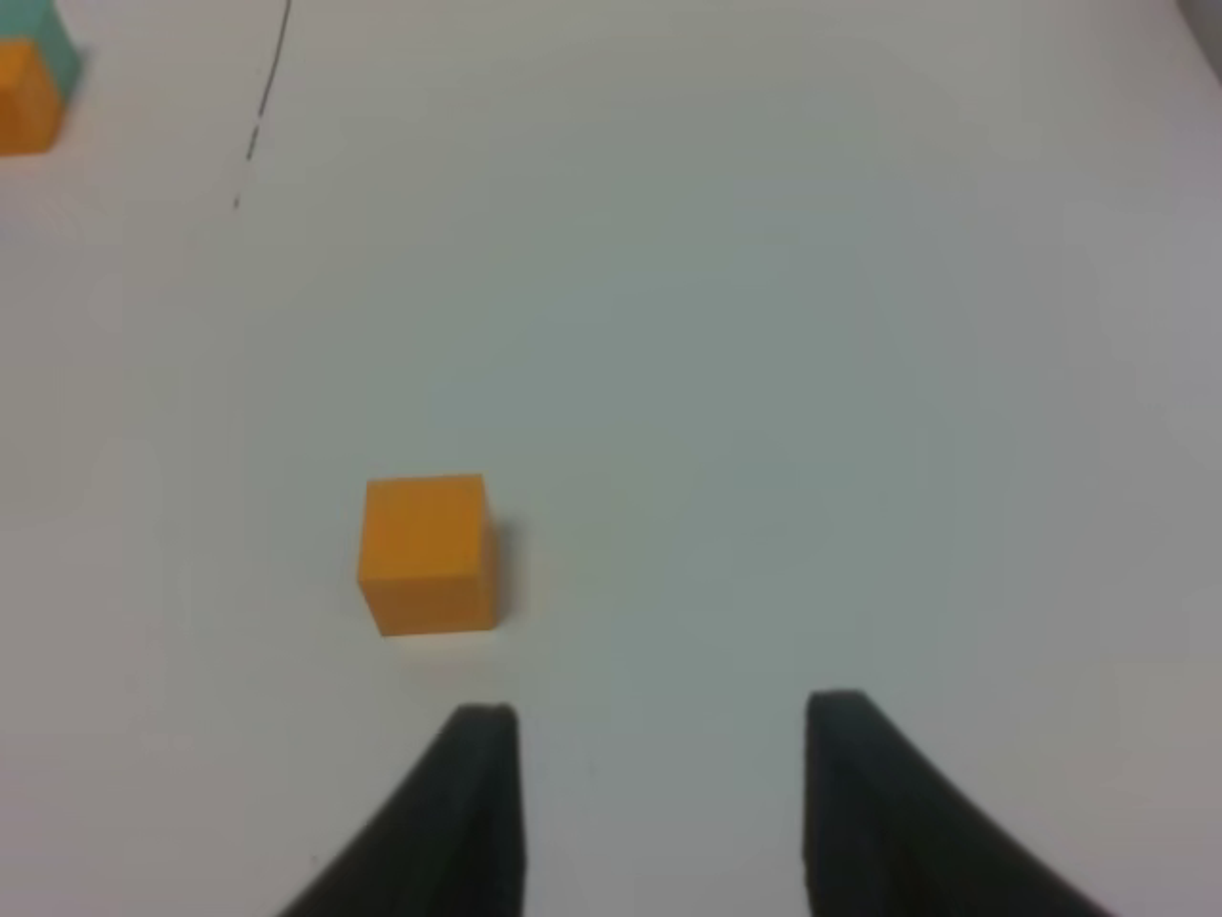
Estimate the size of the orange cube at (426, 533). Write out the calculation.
Real size ≈ 5.3 cm
Opposite edges: (423, 478), (432, 633)
Size in the image = √((432 − 423)² + (633 − 478)²) = 155 px
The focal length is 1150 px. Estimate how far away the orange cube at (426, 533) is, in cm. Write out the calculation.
Depth = focal length × real size ÷ size in the image = 1150 × 5.3 ÷ 155 = 39.3 cm
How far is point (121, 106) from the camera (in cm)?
61.0
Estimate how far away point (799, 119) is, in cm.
57.5
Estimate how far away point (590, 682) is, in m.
0.39
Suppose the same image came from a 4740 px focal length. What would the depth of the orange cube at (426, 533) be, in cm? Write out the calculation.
Depth = focal length × real size ÷ size in the image = 4740 × 5.3 ÷ 155 = 162.1 cm
